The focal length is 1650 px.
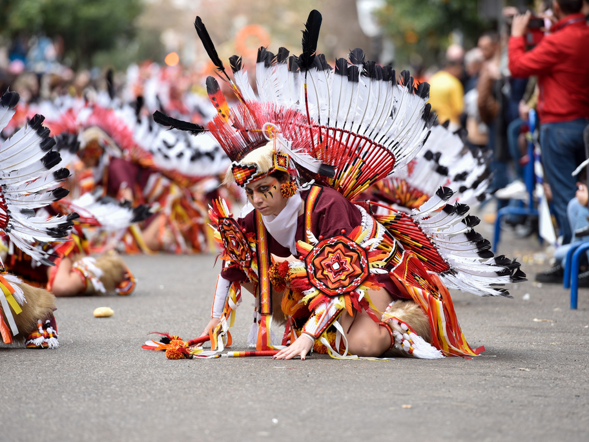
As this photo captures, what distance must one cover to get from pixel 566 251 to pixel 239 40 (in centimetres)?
2078

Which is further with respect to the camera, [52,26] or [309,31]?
[52,26]

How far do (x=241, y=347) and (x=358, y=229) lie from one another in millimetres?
1250

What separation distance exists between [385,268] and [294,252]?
0.47m

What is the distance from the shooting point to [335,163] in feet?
26.5

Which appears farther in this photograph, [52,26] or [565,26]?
[52,26]

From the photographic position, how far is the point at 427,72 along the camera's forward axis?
1672 inches

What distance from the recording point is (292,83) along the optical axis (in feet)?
25.8

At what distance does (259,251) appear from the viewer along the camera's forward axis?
25.7 feet

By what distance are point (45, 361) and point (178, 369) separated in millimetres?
755

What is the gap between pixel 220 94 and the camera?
781cm

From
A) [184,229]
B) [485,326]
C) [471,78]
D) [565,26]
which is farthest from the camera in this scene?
[471,78]

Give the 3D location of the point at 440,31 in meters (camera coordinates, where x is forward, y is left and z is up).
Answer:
(41.74, -3.70, 4.78)

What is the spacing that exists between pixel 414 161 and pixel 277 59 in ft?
9.36

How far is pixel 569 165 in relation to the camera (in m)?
13.5

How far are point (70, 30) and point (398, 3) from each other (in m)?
24.9

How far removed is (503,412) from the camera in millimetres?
5932

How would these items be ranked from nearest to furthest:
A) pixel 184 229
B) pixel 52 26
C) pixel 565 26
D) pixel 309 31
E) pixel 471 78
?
pixel 309 31 → pixel 565 26 → pixel 184 229 → pixel 471 78 → pixel 52 26

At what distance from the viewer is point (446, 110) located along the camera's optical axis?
22791 mm

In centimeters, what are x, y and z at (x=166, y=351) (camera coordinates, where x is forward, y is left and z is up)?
(778, 60, -62)

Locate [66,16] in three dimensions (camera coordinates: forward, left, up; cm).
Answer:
(6080, 842, 753)

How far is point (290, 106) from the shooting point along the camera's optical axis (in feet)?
25.5
